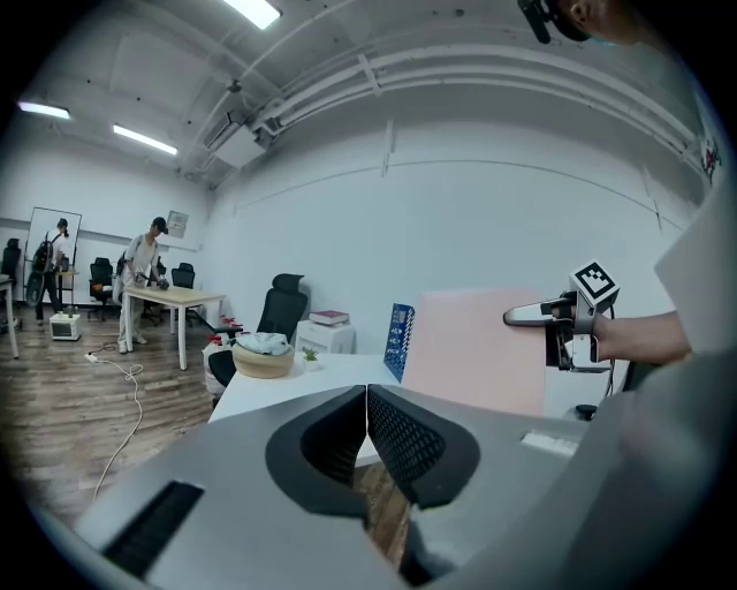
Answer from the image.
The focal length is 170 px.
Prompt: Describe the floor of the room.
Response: The floor is brownish-grey and looks like wooden planks.

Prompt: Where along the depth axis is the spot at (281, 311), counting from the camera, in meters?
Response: 1.39 meters.

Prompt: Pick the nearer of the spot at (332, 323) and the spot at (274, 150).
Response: The spot at (332, 323) is closer to the camera.

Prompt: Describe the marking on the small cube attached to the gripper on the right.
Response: It has a black square with a white, blocky pattern inside it, like a printed tracking marker.

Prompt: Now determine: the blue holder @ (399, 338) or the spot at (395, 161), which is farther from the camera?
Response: That would be the spot at (395, 161).

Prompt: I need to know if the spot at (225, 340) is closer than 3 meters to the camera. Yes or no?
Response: Yes

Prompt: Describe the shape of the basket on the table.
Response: It is round, with low, curved sides.

